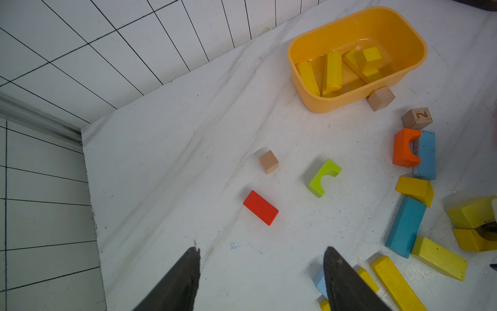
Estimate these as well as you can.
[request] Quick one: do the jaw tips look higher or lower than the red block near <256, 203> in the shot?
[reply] In the shot, the jaw tips appear lower than the red block near <256, 203>.
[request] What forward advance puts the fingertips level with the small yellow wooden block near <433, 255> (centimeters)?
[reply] 10.6 cm.
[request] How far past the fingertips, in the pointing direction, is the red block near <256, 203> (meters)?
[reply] Approx. 0.176 m.
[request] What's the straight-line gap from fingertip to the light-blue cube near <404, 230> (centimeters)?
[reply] Around 31.4 cm, I'd say.
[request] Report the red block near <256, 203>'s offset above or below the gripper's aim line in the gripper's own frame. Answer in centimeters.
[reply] The TCP, moving up or down in the gripper's own frame to center on the red block near <256, 203>, needs to go 12.1 cm down.
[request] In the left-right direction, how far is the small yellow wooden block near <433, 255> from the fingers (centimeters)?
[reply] Approximately 26.4 cm right.
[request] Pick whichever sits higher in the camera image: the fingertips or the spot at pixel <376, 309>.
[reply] The fingertips are higher in the camera image.
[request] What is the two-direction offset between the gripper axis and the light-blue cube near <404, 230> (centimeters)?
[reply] It's 24.2 cm right and 14.2 cm down in the gripper's frame.
